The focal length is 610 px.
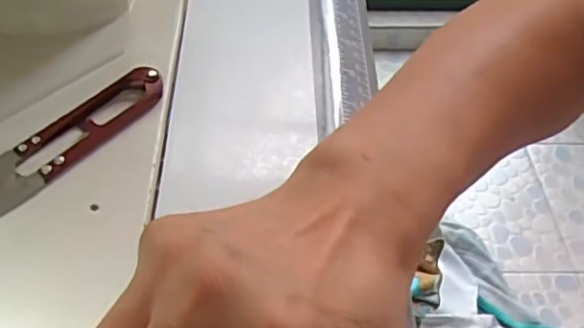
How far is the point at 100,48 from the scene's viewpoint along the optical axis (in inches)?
13.09

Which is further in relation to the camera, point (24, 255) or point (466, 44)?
point (466, 44)

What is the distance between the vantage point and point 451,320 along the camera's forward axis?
0.90m

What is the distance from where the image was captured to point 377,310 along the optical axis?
0.19 meters

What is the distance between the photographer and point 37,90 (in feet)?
1.01

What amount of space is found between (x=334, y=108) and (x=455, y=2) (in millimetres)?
1327

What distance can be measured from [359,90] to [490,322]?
0.69m

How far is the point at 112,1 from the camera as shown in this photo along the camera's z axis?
0.34 meters

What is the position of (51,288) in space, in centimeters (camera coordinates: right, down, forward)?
(-9.6, 5.0, 24.2)

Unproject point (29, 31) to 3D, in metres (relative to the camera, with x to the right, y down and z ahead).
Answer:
(-0.149, -0.075, 0.333)

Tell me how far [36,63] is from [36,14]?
0.094 ft

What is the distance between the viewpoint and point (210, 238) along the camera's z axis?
19.3 cm

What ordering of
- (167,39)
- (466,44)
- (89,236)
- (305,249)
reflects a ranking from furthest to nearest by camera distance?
1. (167,39)
2. (466,44)
3. (89,236)
4. (305,249)

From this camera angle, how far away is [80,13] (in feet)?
1.10

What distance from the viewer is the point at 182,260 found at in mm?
182

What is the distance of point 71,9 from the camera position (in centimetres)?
33.1

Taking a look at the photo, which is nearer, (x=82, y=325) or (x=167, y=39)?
(x=82, y=325)

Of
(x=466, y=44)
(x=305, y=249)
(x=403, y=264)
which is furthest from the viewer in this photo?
(x=466, y=44)

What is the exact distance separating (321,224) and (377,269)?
0.02 metres

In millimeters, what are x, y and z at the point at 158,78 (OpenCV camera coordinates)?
(-69, -44, 308)

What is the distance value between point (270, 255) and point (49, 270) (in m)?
0.11

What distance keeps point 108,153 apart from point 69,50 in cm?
8.5

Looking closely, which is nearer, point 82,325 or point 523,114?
point 82,325
